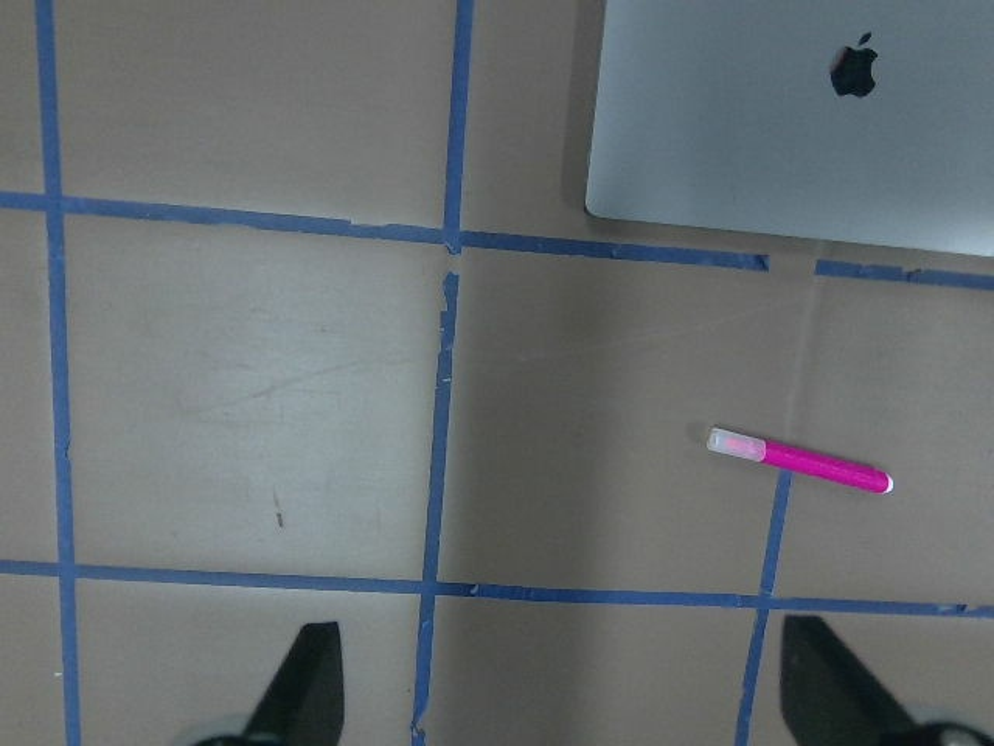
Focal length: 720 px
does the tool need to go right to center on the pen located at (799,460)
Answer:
Yes.
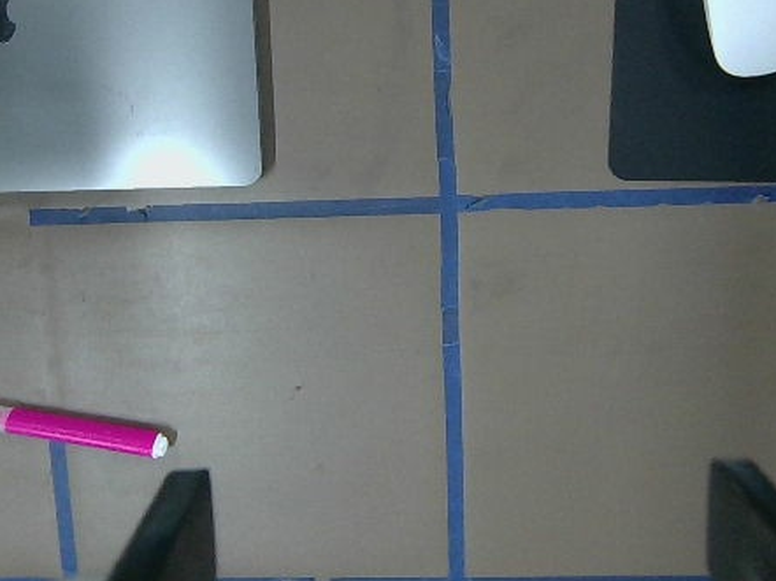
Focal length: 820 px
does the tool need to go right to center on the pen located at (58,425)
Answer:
No.
